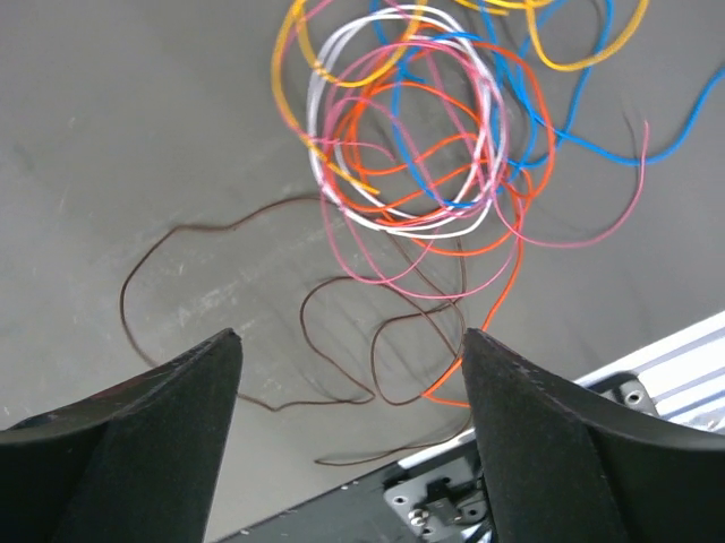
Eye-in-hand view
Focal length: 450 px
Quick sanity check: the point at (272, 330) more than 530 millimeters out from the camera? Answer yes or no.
no
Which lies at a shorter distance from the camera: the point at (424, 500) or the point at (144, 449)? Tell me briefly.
The point at (144, 449), by the look of it.
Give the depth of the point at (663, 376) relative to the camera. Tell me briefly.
It's roughly 291 millimeters from the lens.
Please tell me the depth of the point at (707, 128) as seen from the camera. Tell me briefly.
Close to 228 millimeters.
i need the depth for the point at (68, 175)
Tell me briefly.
It's 249 millimeters away.
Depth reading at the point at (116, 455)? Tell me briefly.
Depth: 70 millimeters.
